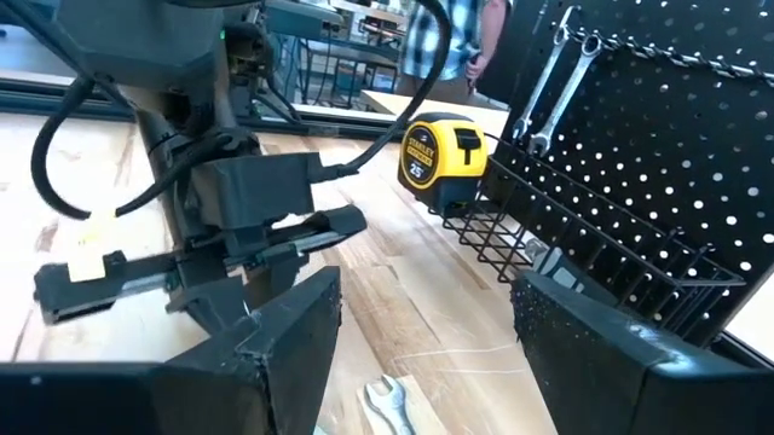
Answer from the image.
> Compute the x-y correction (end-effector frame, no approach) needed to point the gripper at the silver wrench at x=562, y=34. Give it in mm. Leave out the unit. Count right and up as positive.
170, 95
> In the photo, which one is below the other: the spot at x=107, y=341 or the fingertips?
the spot at x=107, y=341
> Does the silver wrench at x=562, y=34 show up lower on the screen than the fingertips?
no
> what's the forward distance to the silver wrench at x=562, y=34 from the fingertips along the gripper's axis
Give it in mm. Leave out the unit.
358
